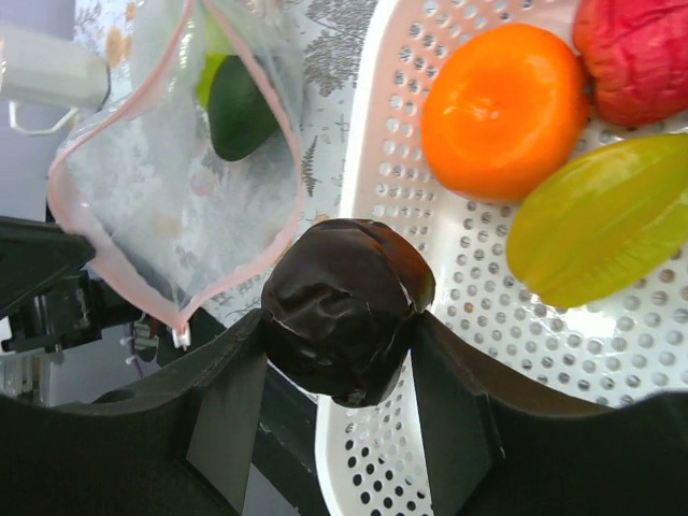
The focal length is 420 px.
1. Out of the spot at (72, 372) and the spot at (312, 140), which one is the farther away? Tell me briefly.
Farther: the spot at (72, 372)
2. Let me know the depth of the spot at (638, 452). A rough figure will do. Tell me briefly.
The spot at (638, 452) sits about 39 mm away.
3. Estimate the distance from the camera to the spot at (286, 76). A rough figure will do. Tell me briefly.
Looks like 351 mm.
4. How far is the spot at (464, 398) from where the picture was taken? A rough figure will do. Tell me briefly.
It's about 82 mm away.
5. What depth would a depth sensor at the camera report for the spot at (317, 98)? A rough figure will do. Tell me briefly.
337 mm or so.
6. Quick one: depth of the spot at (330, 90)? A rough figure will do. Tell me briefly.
328 mm from the camera.
